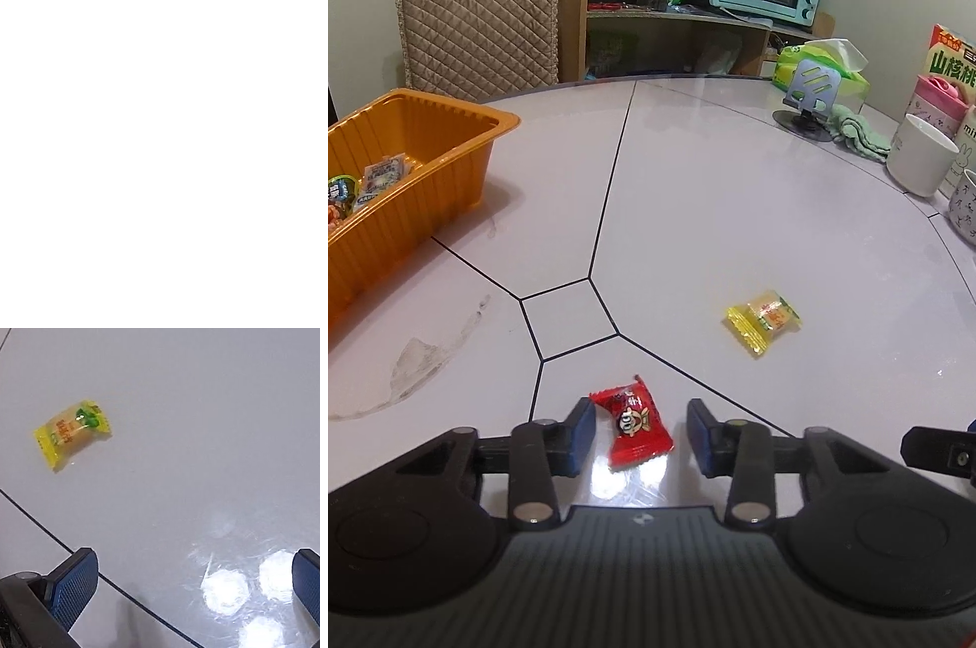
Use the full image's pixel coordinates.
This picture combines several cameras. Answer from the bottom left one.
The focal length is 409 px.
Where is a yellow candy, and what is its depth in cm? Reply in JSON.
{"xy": [72, 434], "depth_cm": 23.8}
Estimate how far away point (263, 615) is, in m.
0.176
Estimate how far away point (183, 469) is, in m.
0.223
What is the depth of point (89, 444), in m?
0.247
